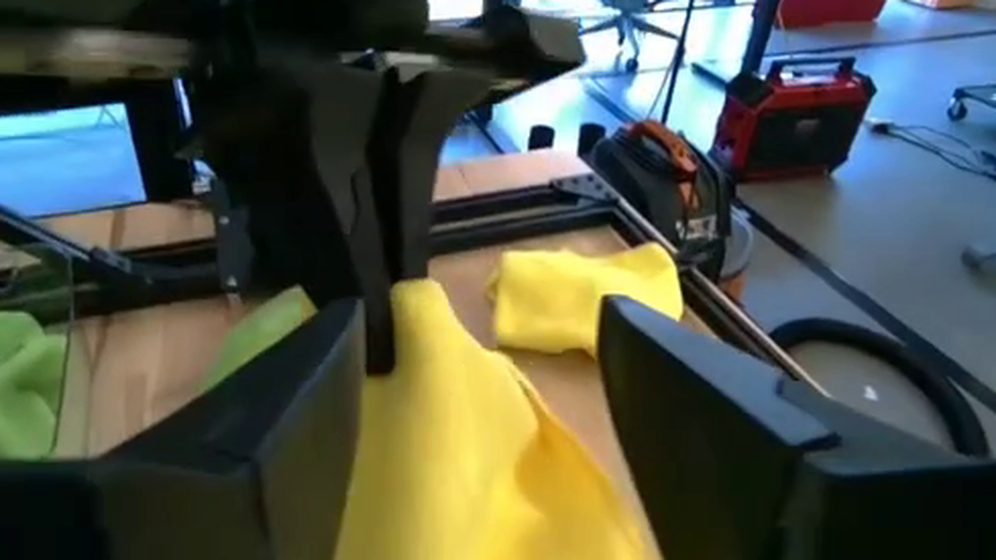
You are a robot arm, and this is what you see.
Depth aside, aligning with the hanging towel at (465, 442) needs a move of 0.2 cm to the left and 4.7 cm down.
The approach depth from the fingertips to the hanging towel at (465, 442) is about 2.7 cm.
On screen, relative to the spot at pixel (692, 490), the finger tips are higher.
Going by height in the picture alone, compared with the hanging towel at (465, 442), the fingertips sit higher.
